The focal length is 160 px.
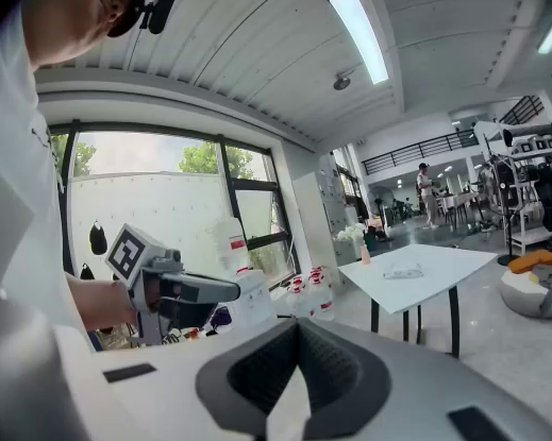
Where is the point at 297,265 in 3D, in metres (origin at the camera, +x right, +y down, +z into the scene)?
(0.347, 0.742, 2.567)

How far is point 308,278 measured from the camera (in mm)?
1769

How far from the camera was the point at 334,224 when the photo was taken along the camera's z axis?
224.9 centimetres

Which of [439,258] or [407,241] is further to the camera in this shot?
[407,241]

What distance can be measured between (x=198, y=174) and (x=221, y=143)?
1.819 ft

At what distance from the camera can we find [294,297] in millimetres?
1533

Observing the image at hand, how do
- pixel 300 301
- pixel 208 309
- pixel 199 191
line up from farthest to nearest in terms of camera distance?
pixel 199 191 > pixel 300 301 > pixel 208 309

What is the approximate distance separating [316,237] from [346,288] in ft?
2.987

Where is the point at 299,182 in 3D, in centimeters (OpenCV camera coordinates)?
(34.8, -58.6, 239.6)

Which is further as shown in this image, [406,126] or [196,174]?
[406,126]

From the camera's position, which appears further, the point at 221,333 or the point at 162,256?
the point at 221,333

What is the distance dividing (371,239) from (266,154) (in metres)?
2.880

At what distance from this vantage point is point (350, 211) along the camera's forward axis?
9.374 feet

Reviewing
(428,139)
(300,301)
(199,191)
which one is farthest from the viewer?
(428,139)

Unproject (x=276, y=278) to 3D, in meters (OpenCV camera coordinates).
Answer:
(-0.011, 0.885, 2.328)

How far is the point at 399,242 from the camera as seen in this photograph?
3.041 meters

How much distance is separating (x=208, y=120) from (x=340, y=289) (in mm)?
2832

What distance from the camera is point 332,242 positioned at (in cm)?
210.8

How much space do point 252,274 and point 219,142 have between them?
68.50 inches

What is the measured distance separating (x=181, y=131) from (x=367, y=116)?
3.061 m

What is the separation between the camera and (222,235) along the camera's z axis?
1255 mm

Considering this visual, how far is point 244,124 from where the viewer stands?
6.686ft

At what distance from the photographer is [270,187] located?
2559 millimetres
